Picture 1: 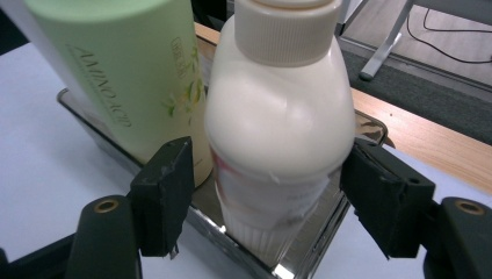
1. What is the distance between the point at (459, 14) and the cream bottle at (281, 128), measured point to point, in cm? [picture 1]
164.8 cm.
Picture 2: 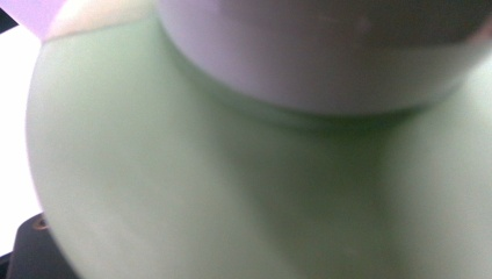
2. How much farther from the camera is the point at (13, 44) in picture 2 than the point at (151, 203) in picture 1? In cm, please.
23.7 cm.
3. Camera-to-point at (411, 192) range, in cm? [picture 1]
6.7 cm.
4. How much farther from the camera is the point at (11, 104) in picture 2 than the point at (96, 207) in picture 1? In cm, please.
20.5 cm.
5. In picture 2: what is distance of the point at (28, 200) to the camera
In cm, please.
22.5 cm.
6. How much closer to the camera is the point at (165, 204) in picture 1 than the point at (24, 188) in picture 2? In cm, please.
15.8 cm.
